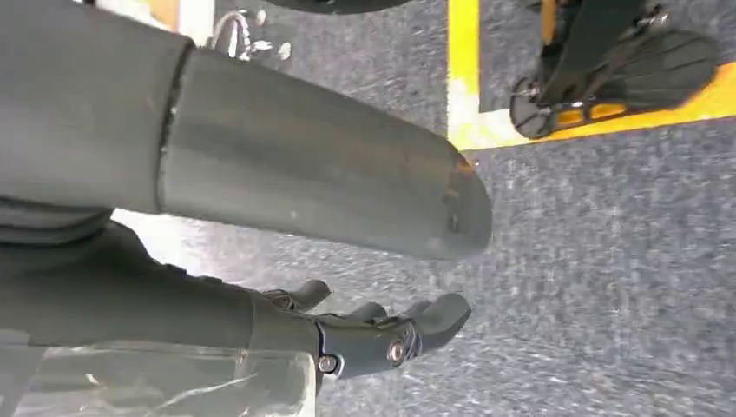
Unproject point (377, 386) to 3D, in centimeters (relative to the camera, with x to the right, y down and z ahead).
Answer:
(1.8, 37.5, 80.3)

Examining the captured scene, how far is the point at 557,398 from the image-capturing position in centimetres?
56.7

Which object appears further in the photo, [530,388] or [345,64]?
[345,64]

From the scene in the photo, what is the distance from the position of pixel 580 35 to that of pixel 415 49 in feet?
1.500

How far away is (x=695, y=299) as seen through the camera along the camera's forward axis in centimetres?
45.9

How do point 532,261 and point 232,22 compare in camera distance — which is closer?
point 532,261

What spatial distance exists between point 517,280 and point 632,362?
18.2cm

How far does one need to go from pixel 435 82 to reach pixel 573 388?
56.0 cm

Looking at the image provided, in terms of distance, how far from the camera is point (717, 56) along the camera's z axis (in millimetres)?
436

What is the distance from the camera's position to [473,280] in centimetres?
66.1

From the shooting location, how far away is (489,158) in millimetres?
640

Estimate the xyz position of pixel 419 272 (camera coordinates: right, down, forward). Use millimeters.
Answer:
(100, 119, 735)

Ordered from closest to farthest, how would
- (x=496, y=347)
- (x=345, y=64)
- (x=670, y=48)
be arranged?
(x=670, y=48)
(x=496, y=347)
(x=345, y=64)

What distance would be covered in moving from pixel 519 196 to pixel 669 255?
20.8cm

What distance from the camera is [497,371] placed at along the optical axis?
24.84 inches

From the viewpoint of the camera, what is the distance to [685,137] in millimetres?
464

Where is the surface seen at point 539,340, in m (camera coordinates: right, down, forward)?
(0.268, 0.202, 0.586)

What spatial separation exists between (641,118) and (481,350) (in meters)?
0.431

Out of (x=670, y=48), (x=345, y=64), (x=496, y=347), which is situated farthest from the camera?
(x=345, y=64)

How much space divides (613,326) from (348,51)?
72.4 centimetres

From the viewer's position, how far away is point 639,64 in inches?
18.81

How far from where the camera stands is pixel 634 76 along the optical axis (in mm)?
481
